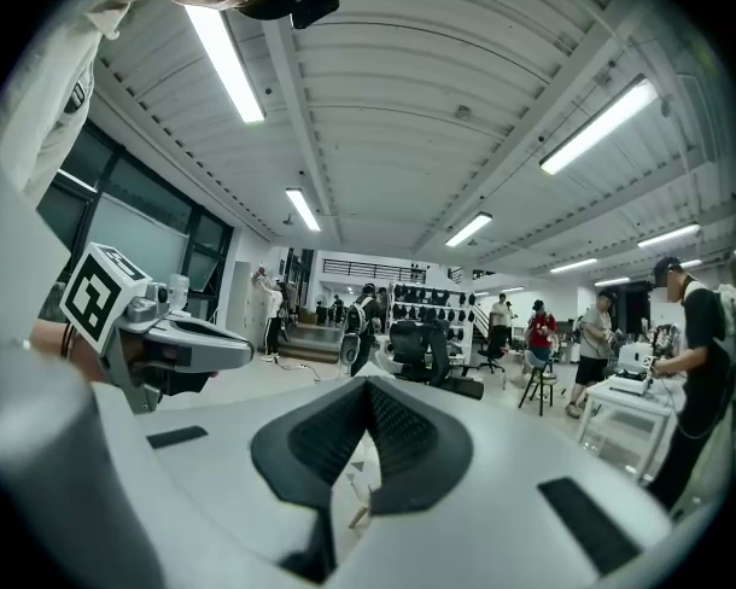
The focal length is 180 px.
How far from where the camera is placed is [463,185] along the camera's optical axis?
1.923 metres

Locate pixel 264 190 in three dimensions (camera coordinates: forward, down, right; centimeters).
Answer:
(240.1, -164.6, -164.5)

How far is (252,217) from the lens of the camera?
129.61 inches

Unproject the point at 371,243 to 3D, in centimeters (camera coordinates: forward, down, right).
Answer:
(444.6, -129.3, 7.6)

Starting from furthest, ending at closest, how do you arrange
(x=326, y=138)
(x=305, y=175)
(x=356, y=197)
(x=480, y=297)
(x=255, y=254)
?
(x=480, y=297) → (x=255, y=254) → (x=356, y=197) → (x=305, y=175) → (x=326, y=138)

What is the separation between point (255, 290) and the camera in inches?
130.91

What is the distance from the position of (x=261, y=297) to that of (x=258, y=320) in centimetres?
49.6

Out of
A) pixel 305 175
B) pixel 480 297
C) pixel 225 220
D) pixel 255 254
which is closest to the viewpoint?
pixel 305 175

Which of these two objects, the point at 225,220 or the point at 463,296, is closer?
the point at 225,220

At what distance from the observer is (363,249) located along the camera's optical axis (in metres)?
4.462

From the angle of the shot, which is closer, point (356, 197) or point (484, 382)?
point (356, 197)

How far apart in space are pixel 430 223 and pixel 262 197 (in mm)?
3005

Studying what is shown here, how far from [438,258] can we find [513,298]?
9.356 feet

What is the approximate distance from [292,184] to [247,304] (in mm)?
2332

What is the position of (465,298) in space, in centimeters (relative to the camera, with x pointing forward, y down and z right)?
(384.1, 10.7, 221.2)

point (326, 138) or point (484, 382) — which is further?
point (484, 382)

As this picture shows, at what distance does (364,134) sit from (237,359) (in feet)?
6.722

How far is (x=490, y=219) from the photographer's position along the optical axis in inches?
76.58

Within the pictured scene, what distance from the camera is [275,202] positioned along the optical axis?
108.71 inches

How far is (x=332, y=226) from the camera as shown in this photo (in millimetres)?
3285

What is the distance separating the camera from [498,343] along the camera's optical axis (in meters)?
3.605

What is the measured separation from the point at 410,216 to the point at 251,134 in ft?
8.467

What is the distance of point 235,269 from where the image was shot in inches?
121.98
